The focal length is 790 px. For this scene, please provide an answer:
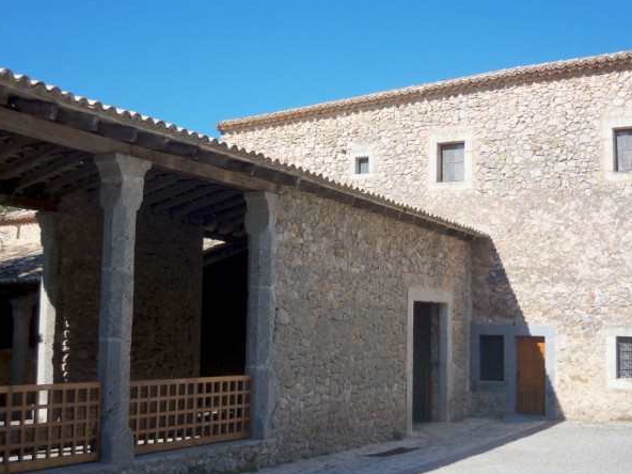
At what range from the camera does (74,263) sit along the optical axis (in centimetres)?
1052

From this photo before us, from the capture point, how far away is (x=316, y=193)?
398 inches

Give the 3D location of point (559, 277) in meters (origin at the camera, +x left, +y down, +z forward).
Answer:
(-4.66, 0.76, 14.98)

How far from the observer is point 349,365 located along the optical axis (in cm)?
1098

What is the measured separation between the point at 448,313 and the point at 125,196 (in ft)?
27.6

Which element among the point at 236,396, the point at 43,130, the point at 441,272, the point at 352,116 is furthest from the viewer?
the point at 352,116

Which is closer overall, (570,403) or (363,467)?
(363,467)

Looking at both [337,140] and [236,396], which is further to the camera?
[337,140]

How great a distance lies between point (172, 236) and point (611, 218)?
8.08 metres

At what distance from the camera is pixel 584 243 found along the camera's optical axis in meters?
14.8

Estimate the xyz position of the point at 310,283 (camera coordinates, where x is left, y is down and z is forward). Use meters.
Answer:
(0.08, 0.60, 10.19)

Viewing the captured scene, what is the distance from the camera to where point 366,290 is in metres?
11.5

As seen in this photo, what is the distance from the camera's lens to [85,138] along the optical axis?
7.15 metres

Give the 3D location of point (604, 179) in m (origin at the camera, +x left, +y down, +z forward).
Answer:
(-5.39, -1.07, 14.66)

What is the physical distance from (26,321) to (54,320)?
9.97ft

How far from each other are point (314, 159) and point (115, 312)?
34.8 ft

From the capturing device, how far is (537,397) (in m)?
15.1

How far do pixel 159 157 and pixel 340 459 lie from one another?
4.63 m

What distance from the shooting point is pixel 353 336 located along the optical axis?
1110 centimetres

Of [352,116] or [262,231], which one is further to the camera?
[352,116]

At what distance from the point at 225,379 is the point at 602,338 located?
8433 millimetres

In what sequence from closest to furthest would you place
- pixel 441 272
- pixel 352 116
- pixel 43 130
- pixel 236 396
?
pixel 43 130 → pixel 236 396 → pixel 441 272 → pixel 352 116

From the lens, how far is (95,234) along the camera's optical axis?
427 inches
